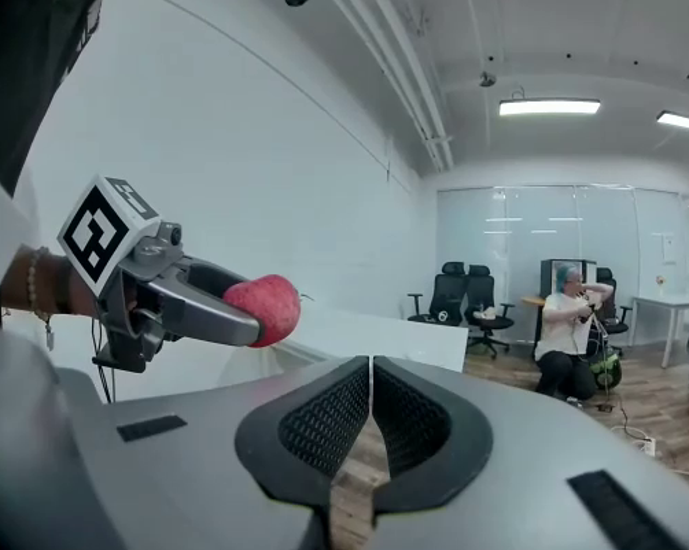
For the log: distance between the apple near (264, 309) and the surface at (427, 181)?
~11.3 feet
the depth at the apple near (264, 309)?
~0.6 feet
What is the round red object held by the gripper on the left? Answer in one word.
Apple
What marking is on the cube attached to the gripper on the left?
It has a black and white square marker pattern printed on its faces.
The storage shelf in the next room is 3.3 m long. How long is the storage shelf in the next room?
The storage shelf in the next room is 3.3 m long.
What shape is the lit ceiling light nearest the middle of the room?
A long, thin rectangle
